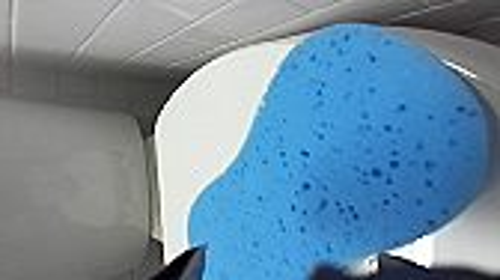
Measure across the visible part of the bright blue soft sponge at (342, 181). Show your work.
Real size ~ 10.7 cm
Edge pixels: (254, 126), (423, 232)
Size in pixels = sqrt((423 - 254)**2 + (232 - 126)**2) = 199 px
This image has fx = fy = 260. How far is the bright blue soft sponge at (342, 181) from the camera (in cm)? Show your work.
Distance from the camera = focal length * real size / size in pixels = 260 * 10.7 / 199 = 14.0 cm
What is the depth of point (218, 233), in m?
0.21
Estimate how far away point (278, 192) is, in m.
0.17
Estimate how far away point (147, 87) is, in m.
0.69
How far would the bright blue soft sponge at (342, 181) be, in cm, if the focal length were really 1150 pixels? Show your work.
Distance from the camera = focal length * real size / size in pixels = 1150 * 10.7 / 199 = 61.8 cm
